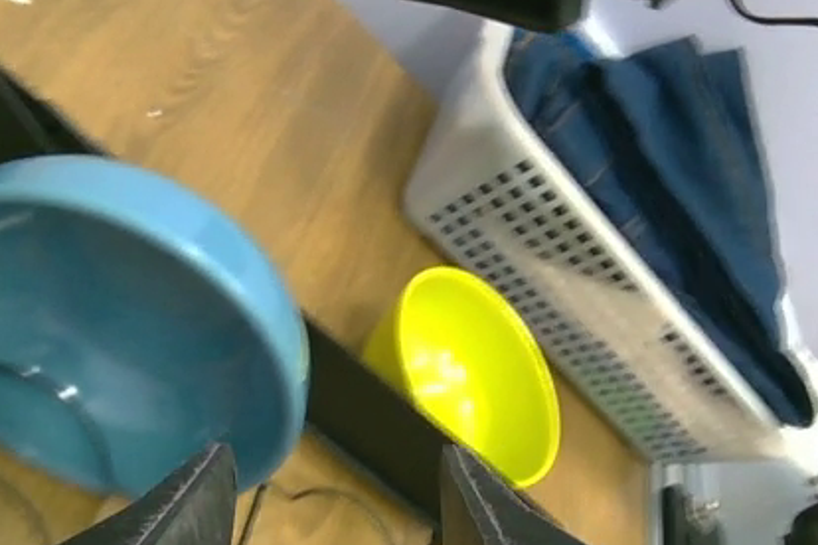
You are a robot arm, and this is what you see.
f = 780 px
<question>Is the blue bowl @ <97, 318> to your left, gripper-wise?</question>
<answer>Yes</answer>
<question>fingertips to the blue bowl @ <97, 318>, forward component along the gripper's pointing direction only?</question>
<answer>8.1cm</answer>
